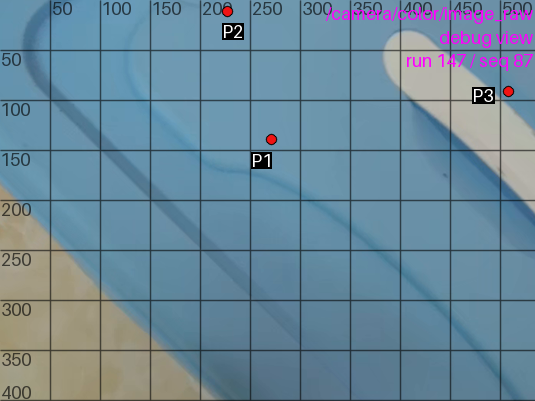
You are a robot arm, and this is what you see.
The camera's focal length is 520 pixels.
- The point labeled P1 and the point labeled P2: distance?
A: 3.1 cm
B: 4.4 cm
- B: 4.4 cm
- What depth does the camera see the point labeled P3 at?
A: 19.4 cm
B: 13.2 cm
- A: 19.4 cm
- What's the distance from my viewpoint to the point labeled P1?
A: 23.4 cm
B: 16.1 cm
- B: 16.1 cm
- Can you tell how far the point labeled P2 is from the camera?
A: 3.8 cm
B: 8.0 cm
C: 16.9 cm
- C: 16.9 cm
